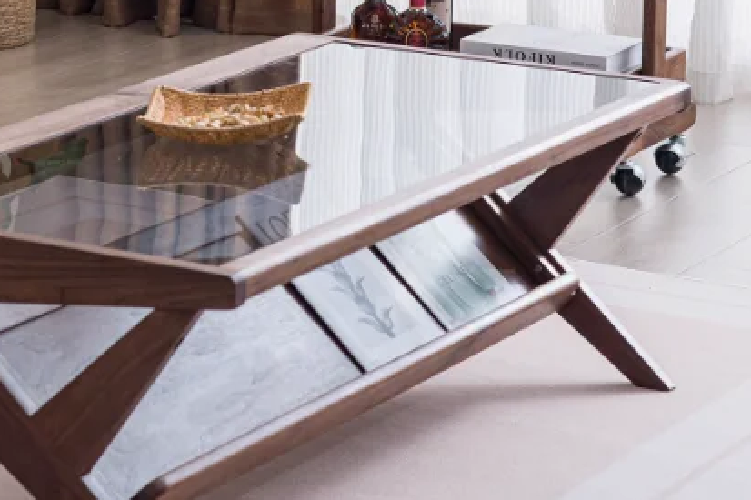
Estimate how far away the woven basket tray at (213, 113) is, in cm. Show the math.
Endpoints: (138, 117), (306, 112)
Physical size ≈ 19.9 cm
Size in pixels = sqrt((306 - 138)^2 + (117 - 112)^2) = 168 px
Focal length ≈ 3300 px
Depth = focal length * physical size / size in pixels = 3300 * 19.9 / 168 = 390.9 cm
